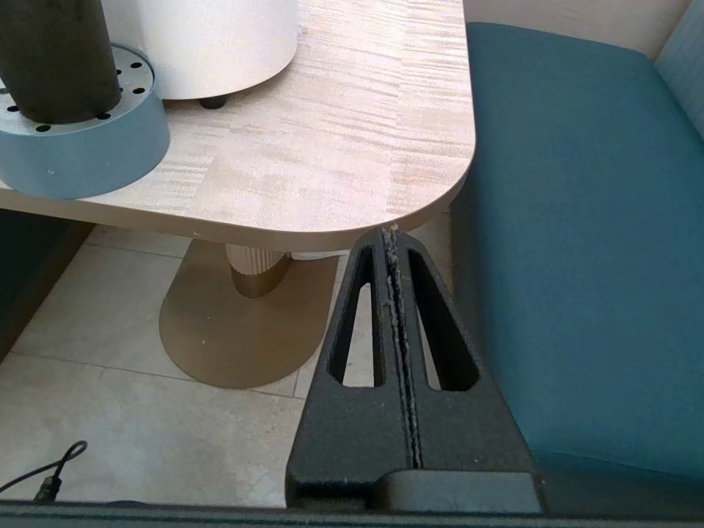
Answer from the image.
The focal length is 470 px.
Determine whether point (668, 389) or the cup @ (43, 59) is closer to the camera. The cup @ (43, 59)
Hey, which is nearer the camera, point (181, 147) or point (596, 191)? Point (181, 147)
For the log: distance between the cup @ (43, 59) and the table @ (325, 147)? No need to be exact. 0.19 meters
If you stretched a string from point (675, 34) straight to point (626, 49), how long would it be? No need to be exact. 0.11 meters
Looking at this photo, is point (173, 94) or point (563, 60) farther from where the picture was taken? Point (563, 60)
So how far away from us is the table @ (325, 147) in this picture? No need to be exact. 0.37 meters
